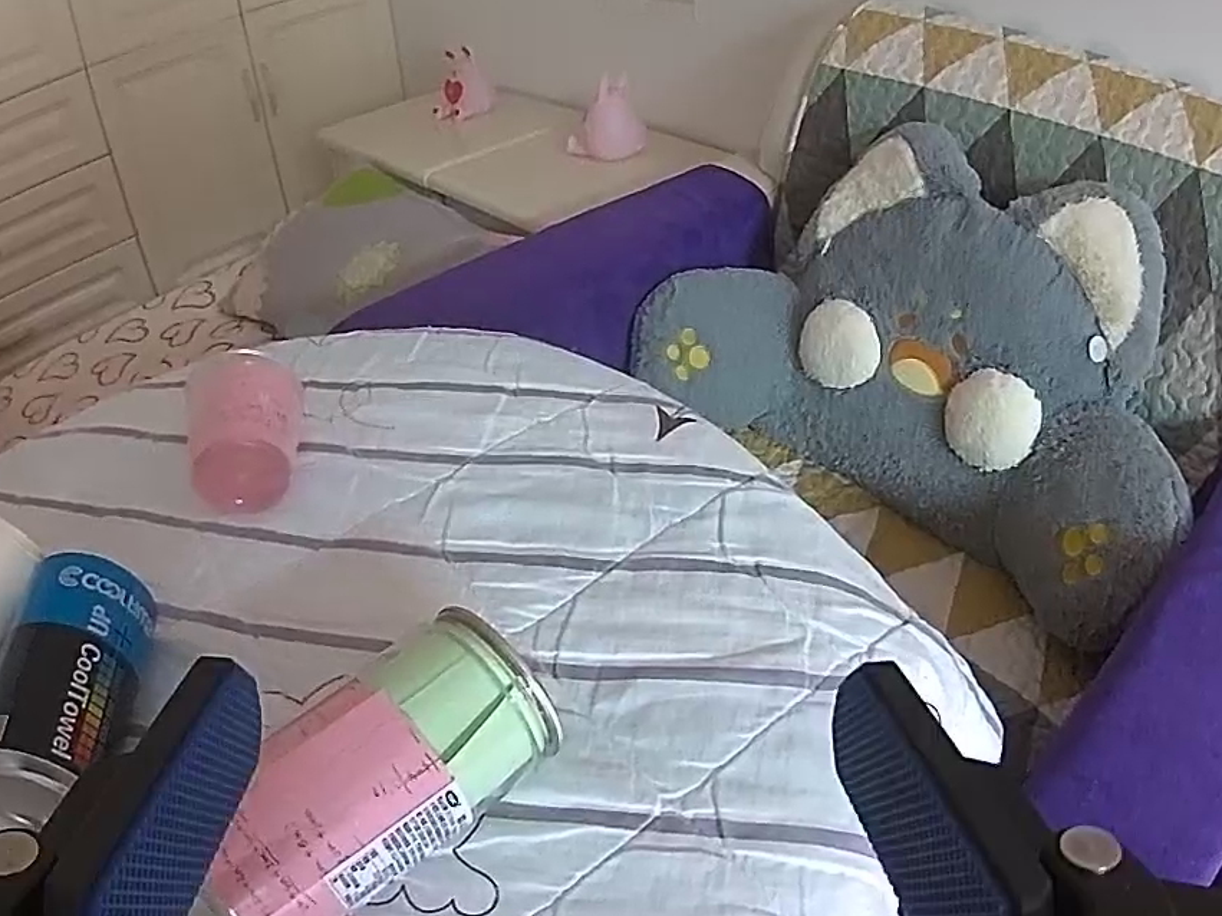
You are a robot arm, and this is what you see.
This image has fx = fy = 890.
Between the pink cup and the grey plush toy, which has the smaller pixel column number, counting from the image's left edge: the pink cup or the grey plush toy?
The pink cup
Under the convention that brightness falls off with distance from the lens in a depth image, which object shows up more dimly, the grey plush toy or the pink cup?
The grey plush toy
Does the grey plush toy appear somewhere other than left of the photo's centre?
Yes
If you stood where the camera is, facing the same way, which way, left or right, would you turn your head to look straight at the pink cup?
Left
